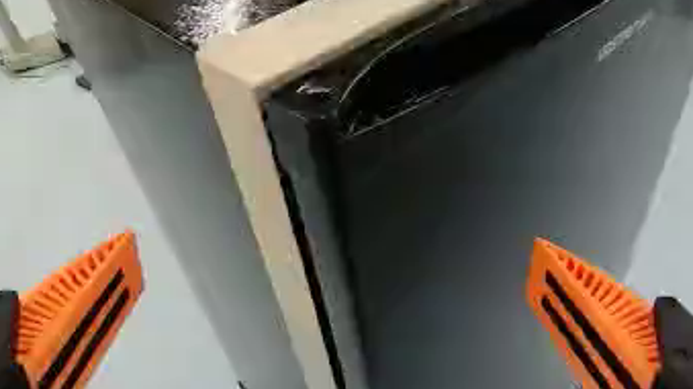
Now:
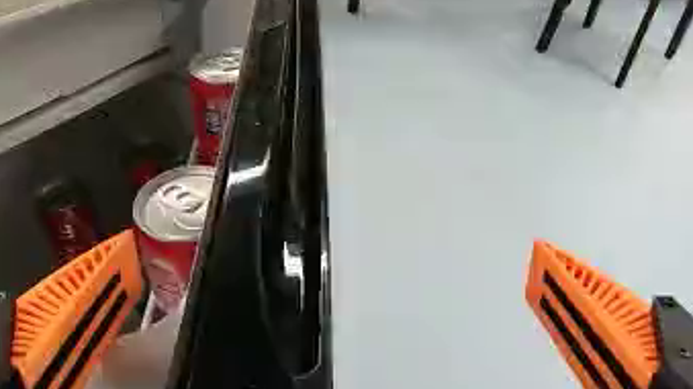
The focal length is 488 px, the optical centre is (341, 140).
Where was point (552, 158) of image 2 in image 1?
out of view
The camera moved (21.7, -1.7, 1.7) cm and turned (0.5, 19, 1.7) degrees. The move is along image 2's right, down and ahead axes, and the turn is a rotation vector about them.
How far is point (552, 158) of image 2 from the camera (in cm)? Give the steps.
Match in image 1: out of view, so can't triangulate
Depth by eye ≈ 147.1 cm
